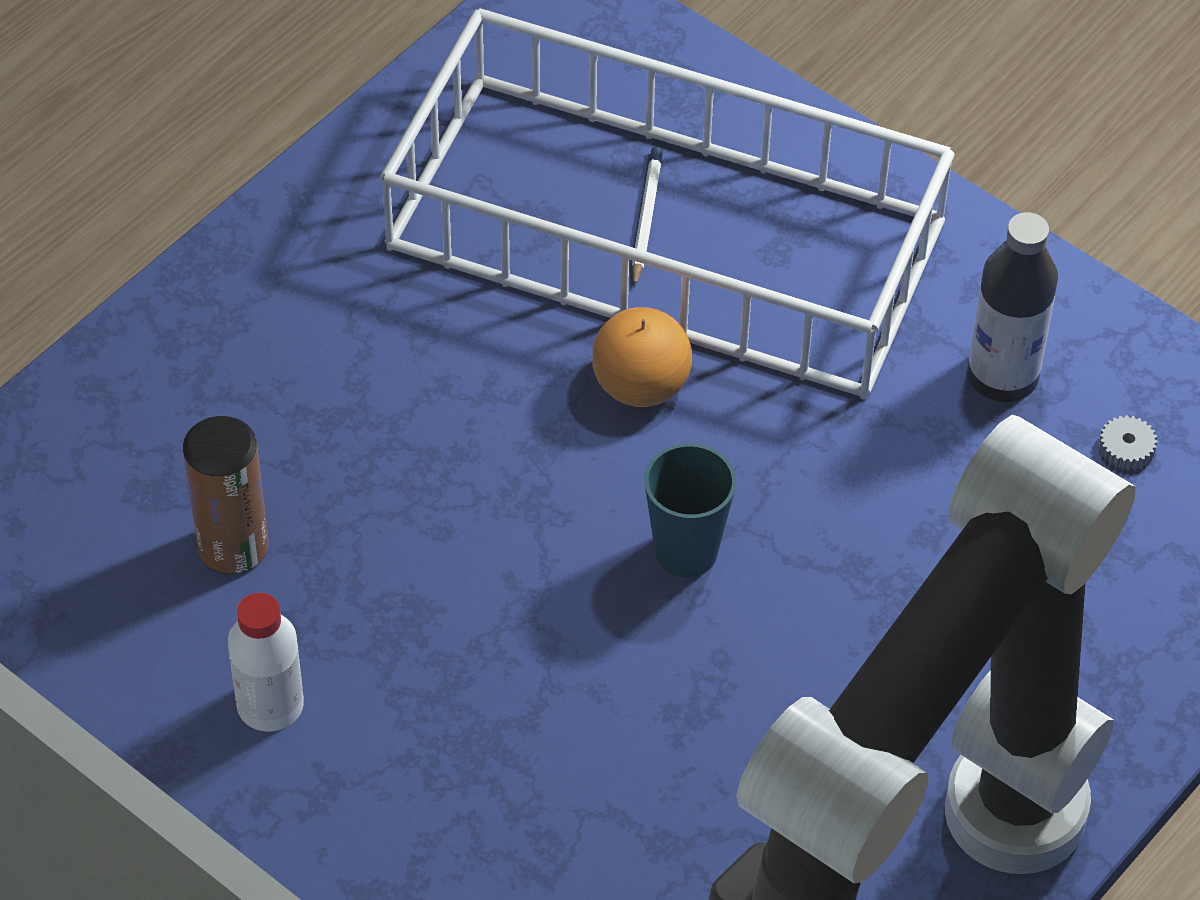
From the viewpoint of this photo, pixel (1128, 888) is 11.0 feet away.
As far as I can tell, the bottle at (265, 664) is 7.8 feet from the camera.
As far as I can tell, the can at (226, 494) is 8.0 feet from the camera.
